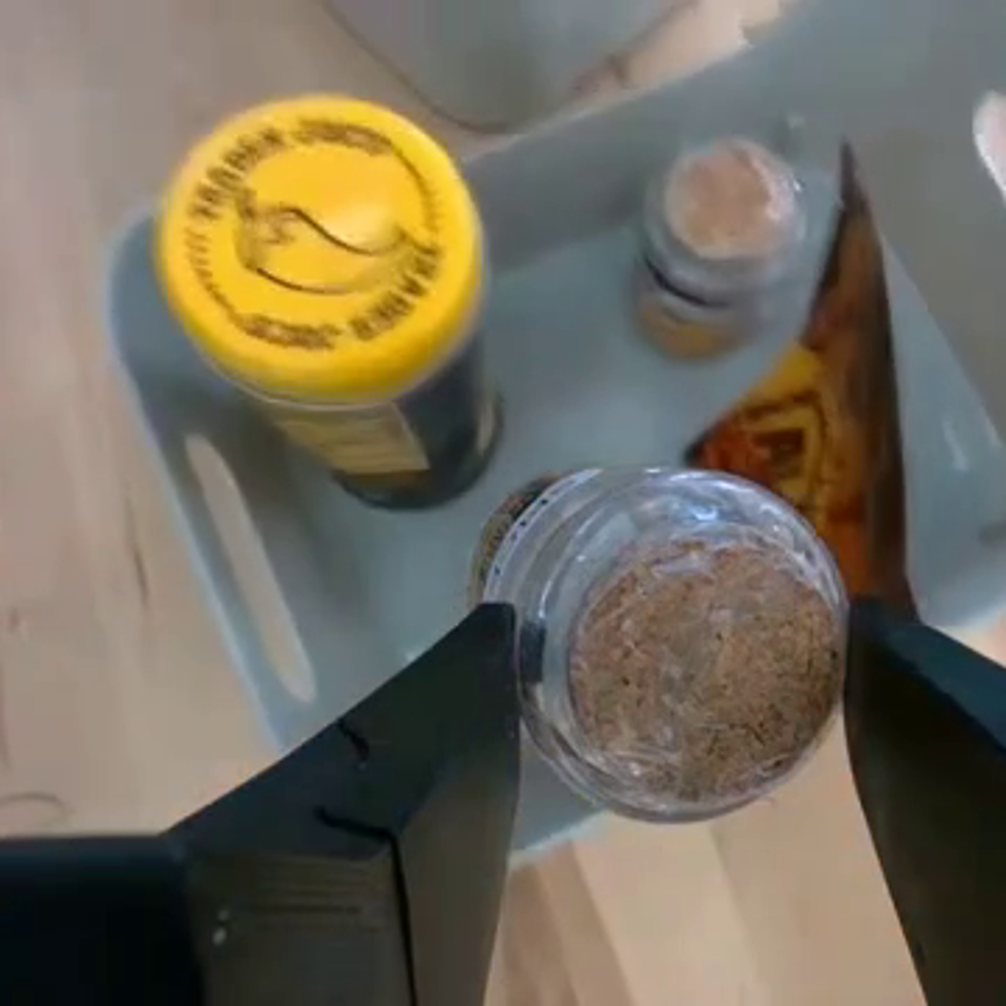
(1) Suppose a bug flipped the camera feed horizontally. Would the jar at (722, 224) then show up to the right or left of the yellow printed lid?
Solution: left
(2) Which way should the camera pan to bring the jar to the middle of the frame: left or right?
Solution: right
(3) For a grab at the centre of this view, which way would the grab be too far relative to the yellow printed lid, right or left?
Solution: right
